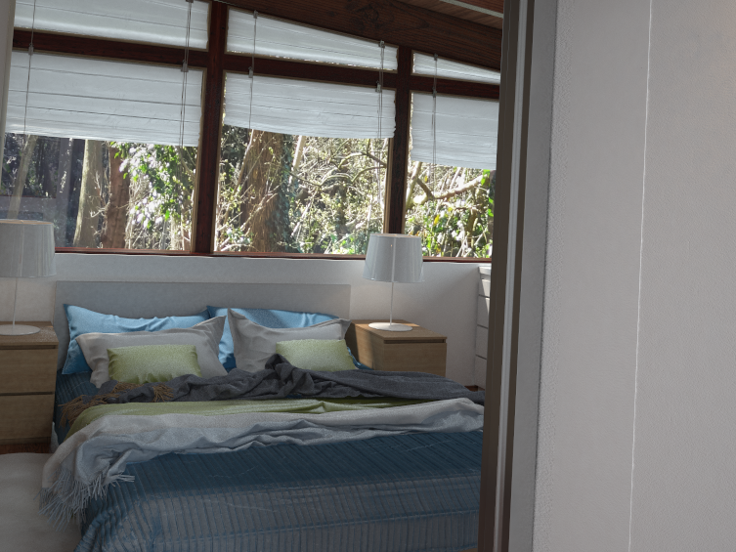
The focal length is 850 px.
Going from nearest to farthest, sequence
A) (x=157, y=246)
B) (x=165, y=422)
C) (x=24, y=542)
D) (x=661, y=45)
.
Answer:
(x=661, y=45) < (x=24, y=542) < (x=165, y=422) < (x=157, y=246)

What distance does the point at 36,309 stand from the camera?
498 centimetres

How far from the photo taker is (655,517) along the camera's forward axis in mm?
1298

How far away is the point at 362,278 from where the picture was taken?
5820 mm

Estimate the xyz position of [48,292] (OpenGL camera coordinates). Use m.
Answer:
(-1.87, -0.10, -4.99)

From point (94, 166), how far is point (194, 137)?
0.64 meters

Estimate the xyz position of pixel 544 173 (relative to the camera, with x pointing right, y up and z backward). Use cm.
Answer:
(31, 18, -149)

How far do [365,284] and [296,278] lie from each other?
1.62ft

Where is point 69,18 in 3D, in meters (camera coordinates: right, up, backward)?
(-1.81, 1.55, -4.92)

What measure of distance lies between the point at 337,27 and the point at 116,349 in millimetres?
2626

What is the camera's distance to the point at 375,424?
4044mm

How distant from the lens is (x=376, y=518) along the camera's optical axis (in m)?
3.30

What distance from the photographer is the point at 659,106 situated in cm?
126

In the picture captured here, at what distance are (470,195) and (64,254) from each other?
9.42 feet

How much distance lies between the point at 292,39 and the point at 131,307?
201cm

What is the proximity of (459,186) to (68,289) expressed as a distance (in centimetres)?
280

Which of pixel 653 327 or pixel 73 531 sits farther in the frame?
pixel 73 531

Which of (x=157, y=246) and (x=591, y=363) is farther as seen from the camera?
(x=157, y=246)

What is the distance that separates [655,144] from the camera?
1.27 metres

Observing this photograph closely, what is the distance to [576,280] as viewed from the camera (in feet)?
4.72

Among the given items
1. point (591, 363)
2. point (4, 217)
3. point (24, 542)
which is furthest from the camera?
point (4, 217)

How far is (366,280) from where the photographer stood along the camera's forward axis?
5.84 meters

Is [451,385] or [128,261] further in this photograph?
[128,261]
